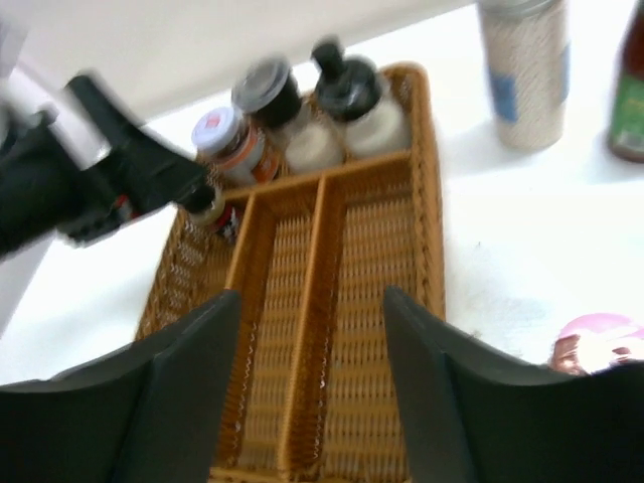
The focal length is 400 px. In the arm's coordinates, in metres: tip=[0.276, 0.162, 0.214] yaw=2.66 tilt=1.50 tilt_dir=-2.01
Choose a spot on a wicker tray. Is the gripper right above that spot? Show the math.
Wicker tray: pixel (332, 235)
Where the gripper would land: (437, 405)
Error right in the image: about -0.064 m
Error up in the image: about 0.153 m
Image right, in the arm's axes = (cos(yaw), sin(yaw)) = (cos(2.66), sin(2.66)) = (-0.886, 0.463)
Image up, in the arm's axes = (-sin(yaw), cos(yaw)) = (-0.463, -0.886)
Move = error right * image right + error up * image up = -0.064 * (-0.886, 0.463) + 0.153 * (-0.463, -0.886) = (-0.014, -0.165) m
New position = tip + move = (0.276, 0.162) + (-0.014, -0.165) = (0.262, -0.003) m
Distance to move = sqrt((-0.014)^2 + (-0.165)^2) = 0.166 m
Lined up (within 0.02 m)? 0.166 >= 0.02, so no
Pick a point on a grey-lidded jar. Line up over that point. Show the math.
Grey-lidded jar: pixel (524, 30)
Where the gripper would land: (437, 405)
Error right in the image: about 0.126 m
Error up in the image: about 0.199 m
Image right, in the arm's axes = (cos(yaw), sin(yaw)) = (cos(2.66), sin(2.66)) = (-0.886, 0.463)
Image up, in the arm's axes = (-sin(yaw), cos(yaw)) = (-0.463, -0.886)
Move = error right * image right + error up * image up = 0.126 * (-0.886, 0.463) + 0.199 * (-0.463, -0.886) = (-0.204, -0.118) m
New position = tip + move = (0.276, 0.162) + (-0.204, -0.118) = (0.072, 0.044) m
Distance to move = sqrt((-0.204)^2 + (-0.118)^2) = 0.236 m
Lined up before the move (within 0.02 m)? 0.236 >= 0.02, so no
